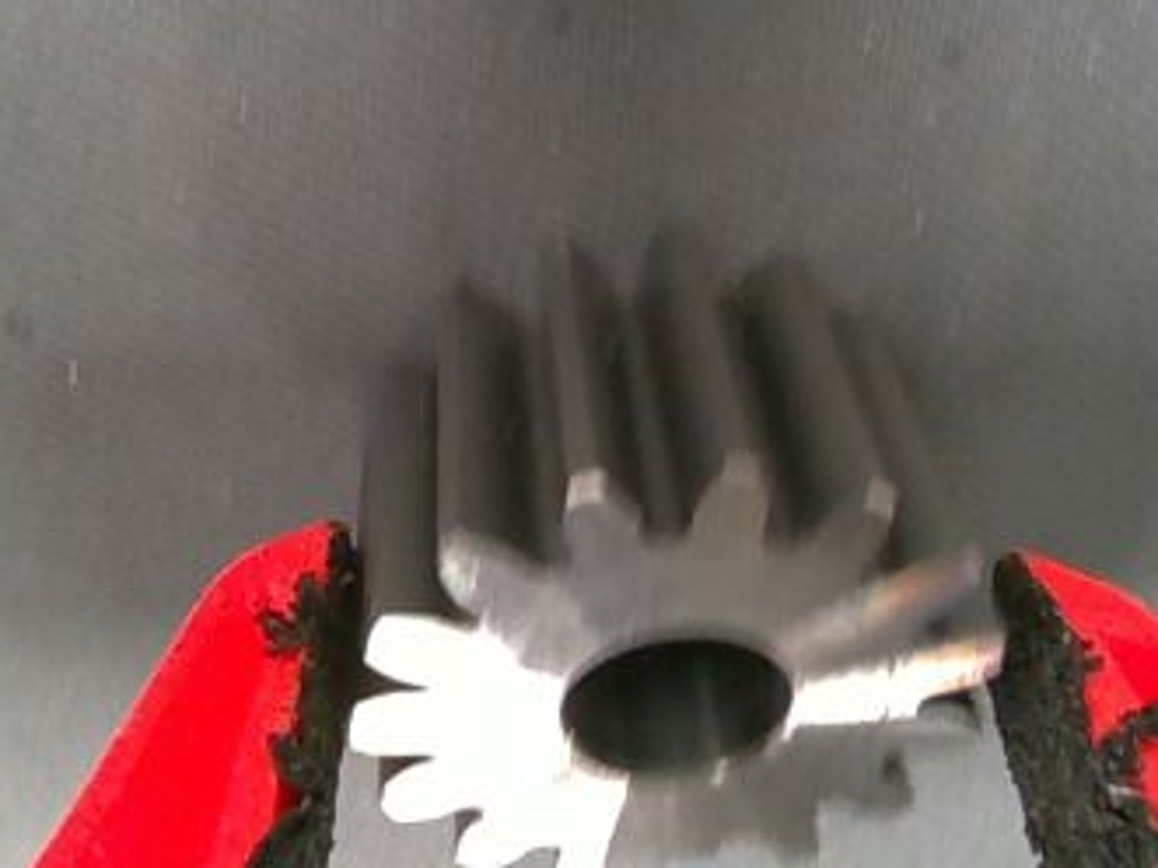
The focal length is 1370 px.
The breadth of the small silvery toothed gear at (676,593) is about 1.4 inches.
